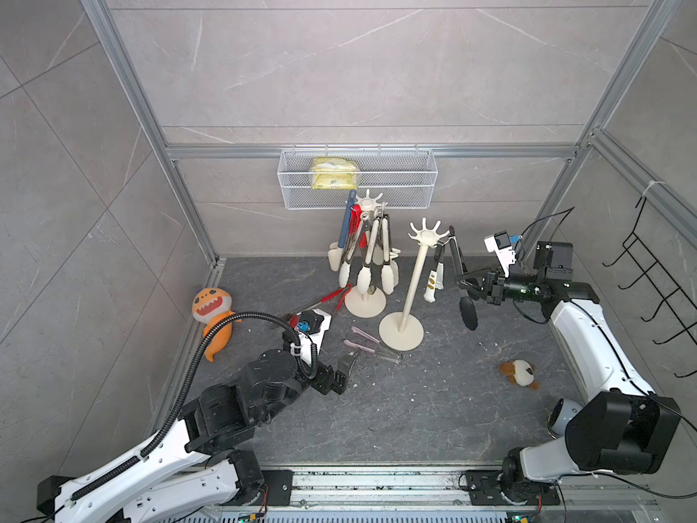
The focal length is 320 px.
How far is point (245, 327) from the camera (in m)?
1.039
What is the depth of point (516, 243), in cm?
68.2
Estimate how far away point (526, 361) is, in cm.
93.3
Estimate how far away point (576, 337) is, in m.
0.524
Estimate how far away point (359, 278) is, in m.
0.875
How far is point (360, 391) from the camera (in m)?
0.906
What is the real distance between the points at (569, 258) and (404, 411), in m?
0.539
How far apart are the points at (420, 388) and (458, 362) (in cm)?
14.6
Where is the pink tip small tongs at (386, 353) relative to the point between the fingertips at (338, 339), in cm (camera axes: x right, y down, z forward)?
13.1, 10.0, 34.4
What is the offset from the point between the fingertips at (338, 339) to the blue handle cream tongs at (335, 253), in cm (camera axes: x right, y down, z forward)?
-1.8, -19.6, 27.7
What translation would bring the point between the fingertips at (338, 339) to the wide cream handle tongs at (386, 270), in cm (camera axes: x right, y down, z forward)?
12.2, -14.6, 23.8
